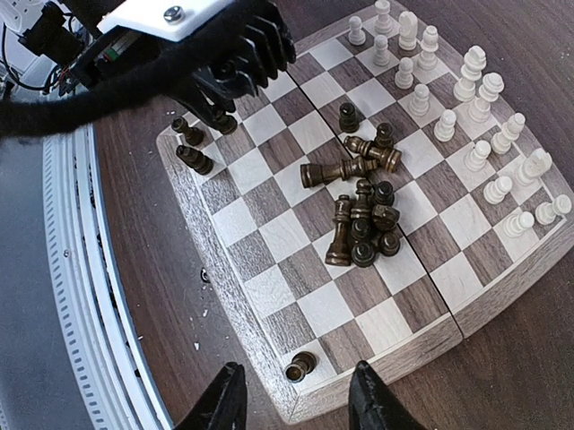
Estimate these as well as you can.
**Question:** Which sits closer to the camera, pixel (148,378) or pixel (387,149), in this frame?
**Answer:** pixel (387,149)

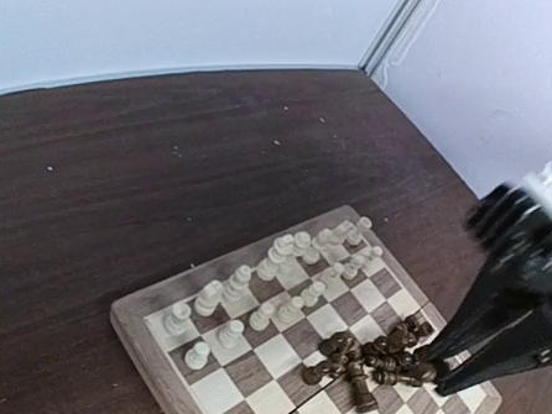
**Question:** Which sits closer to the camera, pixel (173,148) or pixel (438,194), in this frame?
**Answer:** pixel (173,148)

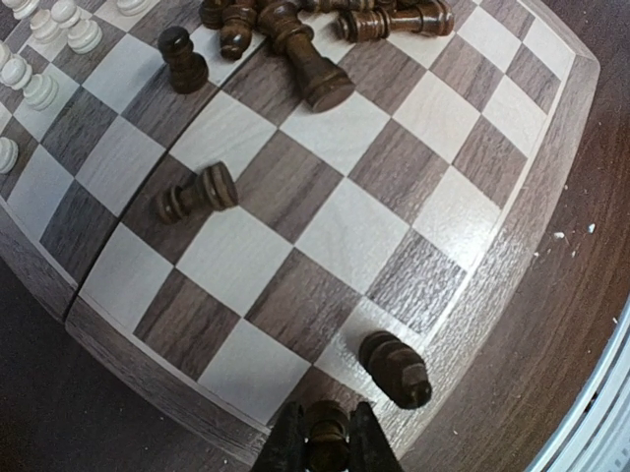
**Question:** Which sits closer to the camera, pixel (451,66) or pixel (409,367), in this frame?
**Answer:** pixel (409,367)

